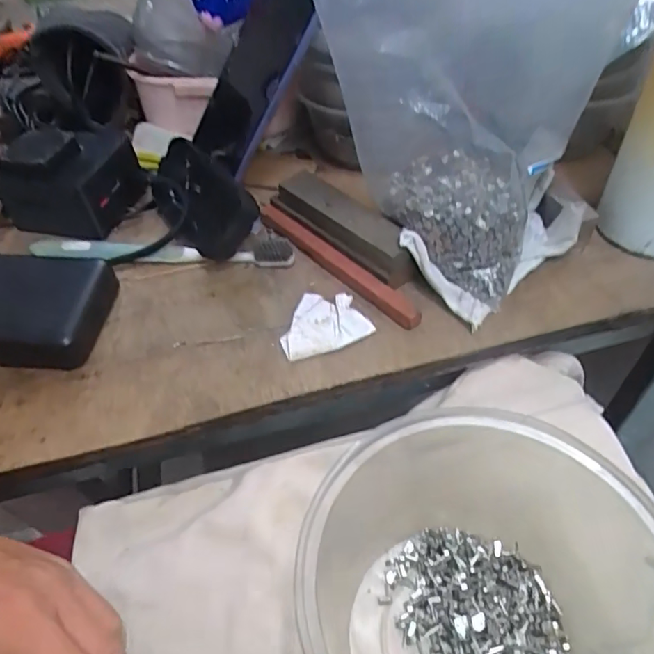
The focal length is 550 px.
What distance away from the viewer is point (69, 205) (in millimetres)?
369

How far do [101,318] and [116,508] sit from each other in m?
0.11

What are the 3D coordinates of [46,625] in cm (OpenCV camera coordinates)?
(-10.2, 10.9, 19.9)

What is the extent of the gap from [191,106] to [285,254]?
0.18m

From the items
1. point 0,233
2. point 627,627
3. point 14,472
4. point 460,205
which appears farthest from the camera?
point 0,233

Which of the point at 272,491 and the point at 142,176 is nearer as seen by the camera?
the point at 272,491

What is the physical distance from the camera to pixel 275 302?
1.160 feet

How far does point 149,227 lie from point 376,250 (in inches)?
7.03

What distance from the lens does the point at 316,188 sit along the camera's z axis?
0.39m

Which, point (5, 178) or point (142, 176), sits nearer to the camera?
point (5, 178)

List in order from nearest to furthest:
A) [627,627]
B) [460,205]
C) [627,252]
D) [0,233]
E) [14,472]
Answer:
1. [627,627]
2. [14,472]
3. [460,205]
4. [627,252]
5. [0,233]

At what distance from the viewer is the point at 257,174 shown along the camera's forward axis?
45.2cm

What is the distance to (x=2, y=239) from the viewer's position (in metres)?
0.41

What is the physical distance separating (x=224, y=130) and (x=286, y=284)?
0.659ft

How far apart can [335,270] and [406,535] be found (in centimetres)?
16.9

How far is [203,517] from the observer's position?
0.926 ft

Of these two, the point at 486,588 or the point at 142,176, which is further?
the point at 142,176

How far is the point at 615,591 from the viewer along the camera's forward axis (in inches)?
10.27

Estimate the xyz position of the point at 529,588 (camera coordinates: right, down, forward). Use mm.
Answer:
(96, 124, 260)

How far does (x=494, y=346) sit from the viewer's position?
324 millimetres

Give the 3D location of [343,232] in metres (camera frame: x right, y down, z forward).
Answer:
(0.011, -0.062, 0.358)

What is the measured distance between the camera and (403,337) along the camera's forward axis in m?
0.33

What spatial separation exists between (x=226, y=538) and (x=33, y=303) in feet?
0.58
